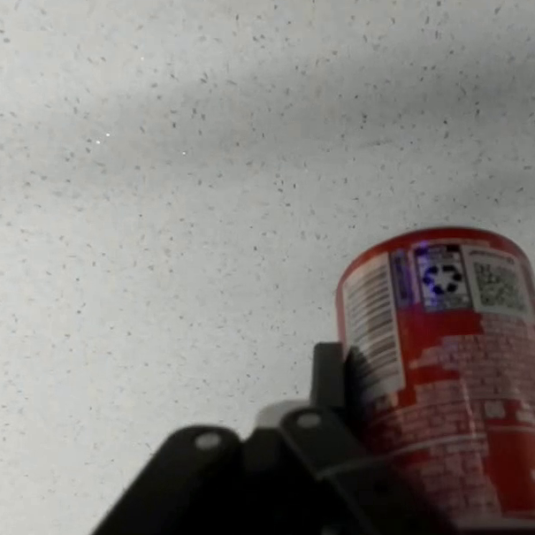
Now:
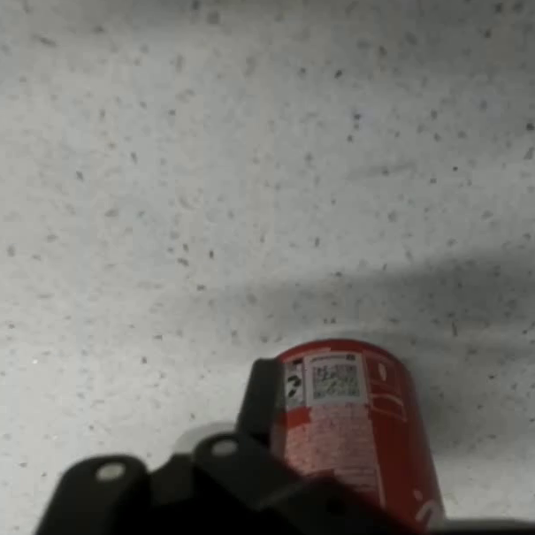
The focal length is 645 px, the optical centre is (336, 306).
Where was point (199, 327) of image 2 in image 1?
[285, 228]
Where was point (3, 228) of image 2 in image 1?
[198, 170]
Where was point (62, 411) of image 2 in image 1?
[208, 280]
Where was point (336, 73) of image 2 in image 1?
[355, 96]
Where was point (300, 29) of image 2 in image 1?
[340, 77]
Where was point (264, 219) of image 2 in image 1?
[321, 167]
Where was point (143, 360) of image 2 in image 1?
[254, 248]
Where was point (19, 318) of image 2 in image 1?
[196, 221]
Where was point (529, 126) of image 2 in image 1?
[445, 121]
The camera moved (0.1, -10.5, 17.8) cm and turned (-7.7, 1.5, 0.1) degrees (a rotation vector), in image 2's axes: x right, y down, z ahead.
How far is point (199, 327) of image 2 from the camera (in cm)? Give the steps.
Same point in image 1: (285, 228)
Lens distortion: small
Without the rotation = (285, 228) rotated by (7.7, -1.5, -0.1) degrees = (266, 138)
Shift in y = 138 - 327 = -189 px
Pixels from centre = 138 - 306 = -168 px
Depth = (focal length * move down - pixels from centre * move ahead) / shift = (645 * (-10.5) - (-168) * 17.8) / (-189) = (-6772.5 - (-2990.4)) / (-189) = -3782.1 / (-189) = 20.0 cm
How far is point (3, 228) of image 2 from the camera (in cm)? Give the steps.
Same point in image 1: (198, 170)
Lens distortion: small
Without the rotation = (198, 170) rotated by (7.7, -1.5, -0.1) degrees = (174, 75)
Shift in x = 174 - 3 = 171 px
Pixels from centre = 174 - 336 = -162 px
Depth = (focal length * move right - pixels from centre * move ahead) / shift = (645 * 0.1 - (-162) * 17.8) / 171 = (64.5 - (-2883.6)) / 171 = 2948.1 / 171 = 17.2 cm
